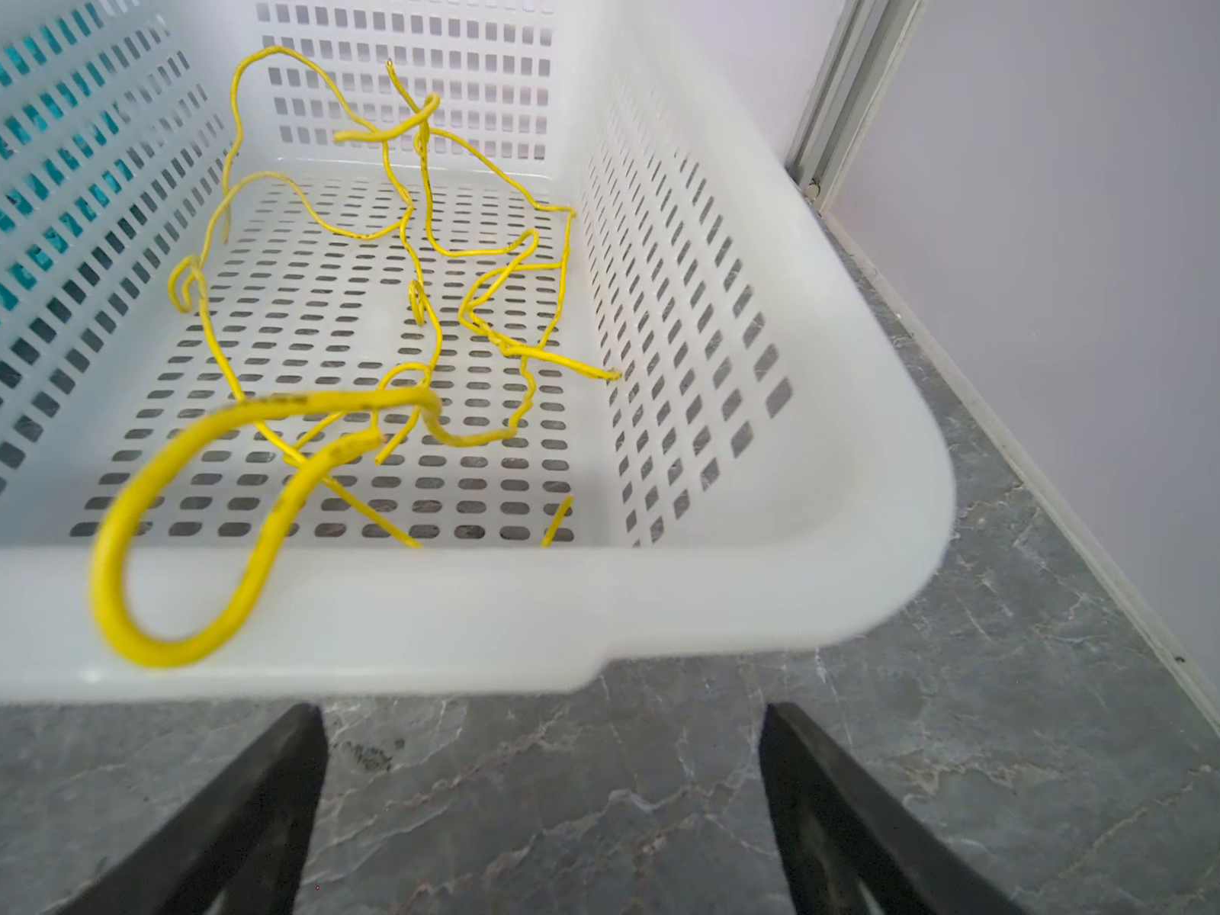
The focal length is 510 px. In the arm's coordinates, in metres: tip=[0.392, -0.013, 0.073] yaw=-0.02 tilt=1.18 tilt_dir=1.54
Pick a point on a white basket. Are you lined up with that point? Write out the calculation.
White basket: pixel (759, 462)
Spot straight below the gripper: (536, 732)
Error right in the picture ≈ 0.047 m
Error up in the picture ≈ 0.044 m
Picture right, in the arm's axes = (cos(yaw), sin(yaw)) = (cos(-0.02), sin(-0.02)) = (1.000, -0.020)
Picture up, in the arm's axes = (-sin(yaw), cos(yaw)) = (0.020, 1.000)
Move = error right × picture right + error up × picture up = 0.047 × (1.000, -0.020) + 0.044 × (0.020, 1.000) = (0.048, 0.043) m
New position = tip + move = (0.392, -0.013) + (0.048, 0.043) = (0.440, 0.030) m
Length of the move = √(0.048² + 0.043²) = 0.064 m
Lined up (within 0.02 m)? 0.064 ≥ 0.02, so no
